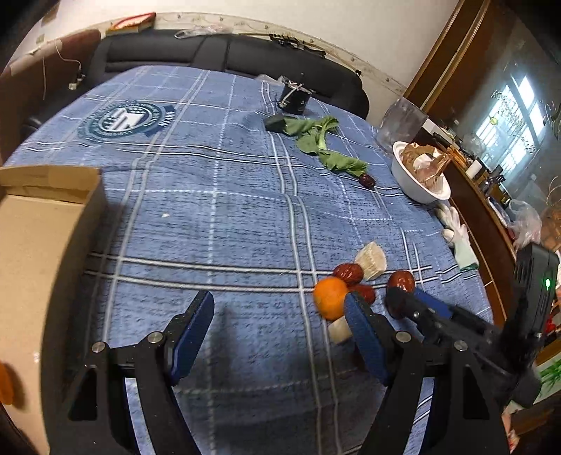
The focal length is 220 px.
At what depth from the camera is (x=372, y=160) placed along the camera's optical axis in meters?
0.37

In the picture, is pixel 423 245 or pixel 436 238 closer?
pixel 423 245

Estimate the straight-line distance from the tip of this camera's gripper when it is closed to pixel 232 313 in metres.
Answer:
0.04

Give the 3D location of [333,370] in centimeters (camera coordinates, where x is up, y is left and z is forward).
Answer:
(-9.8, -4.0, 13.2)

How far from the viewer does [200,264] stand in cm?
14.7

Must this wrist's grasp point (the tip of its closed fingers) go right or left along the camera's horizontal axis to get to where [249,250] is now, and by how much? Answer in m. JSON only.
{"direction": "left", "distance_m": 0.023}

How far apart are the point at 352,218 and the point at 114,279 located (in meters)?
0.24

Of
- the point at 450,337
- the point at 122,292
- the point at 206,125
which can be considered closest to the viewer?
the point at 450,337

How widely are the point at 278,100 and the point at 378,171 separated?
0.846 feet

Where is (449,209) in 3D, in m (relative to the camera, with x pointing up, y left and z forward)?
(0.055, -0.363, 0.354)

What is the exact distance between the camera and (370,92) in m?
1.15

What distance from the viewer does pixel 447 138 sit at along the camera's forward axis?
688 mm

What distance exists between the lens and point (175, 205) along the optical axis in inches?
6.55

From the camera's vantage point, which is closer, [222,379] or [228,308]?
[222,379]

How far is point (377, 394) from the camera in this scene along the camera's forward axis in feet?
0.41

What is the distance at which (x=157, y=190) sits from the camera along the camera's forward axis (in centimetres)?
16.7

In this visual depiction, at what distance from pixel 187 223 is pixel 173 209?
19mm

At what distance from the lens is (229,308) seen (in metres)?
0.14

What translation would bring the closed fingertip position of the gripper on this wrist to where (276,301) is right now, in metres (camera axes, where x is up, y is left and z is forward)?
(-0.013, 0.002, 0.022)

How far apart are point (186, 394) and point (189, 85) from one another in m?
0.49

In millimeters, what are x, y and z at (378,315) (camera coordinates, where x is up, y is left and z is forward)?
(-37, -46, 87)

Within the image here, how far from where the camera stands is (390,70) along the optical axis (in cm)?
101.3

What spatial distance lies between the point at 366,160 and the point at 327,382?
36.6cm

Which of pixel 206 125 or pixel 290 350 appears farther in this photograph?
pixel 206 125

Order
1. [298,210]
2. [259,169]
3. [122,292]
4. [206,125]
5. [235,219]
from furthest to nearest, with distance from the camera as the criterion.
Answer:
[206,125] > [259,169] > [298,210] > [235,219] > [122,292]

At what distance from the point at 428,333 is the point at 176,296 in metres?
0.17

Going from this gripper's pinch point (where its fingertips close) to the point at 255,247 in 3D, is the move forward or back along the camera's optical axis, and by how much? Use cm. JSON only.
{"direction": "forward", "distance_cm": 4.1}
